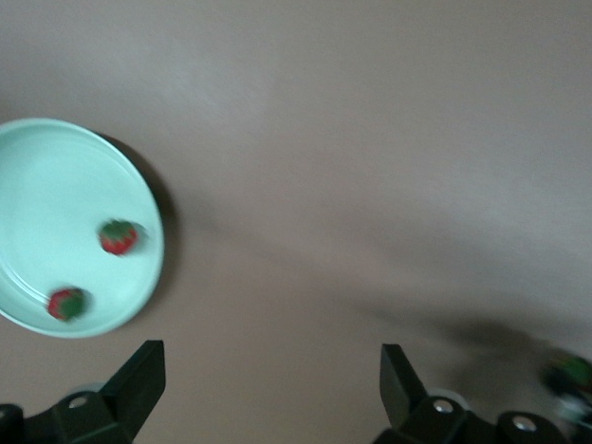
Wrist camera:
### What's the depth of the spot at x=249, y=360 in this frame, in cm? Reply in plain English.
The distance between the lens and the spot at x=249, y=360 is 37 cm.

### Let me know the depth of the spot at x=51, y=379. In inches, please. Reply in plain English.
Along the camera's viewing axis, the spot at x=51, y=379 is 15 in out.

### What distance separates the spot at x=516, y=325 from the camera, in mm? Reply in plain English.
The depth of the spot at x=516, y=325 is 347 mm.

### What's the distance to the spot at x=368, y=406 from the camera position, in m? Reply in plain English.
Along the camera's viewing axis, the spot at x=368, y=406 is 0.37 m out.

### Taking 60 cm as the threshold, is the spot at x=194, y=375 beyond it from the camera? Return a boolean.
false

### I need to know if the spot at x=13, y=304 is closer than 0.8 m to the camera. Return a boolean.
true

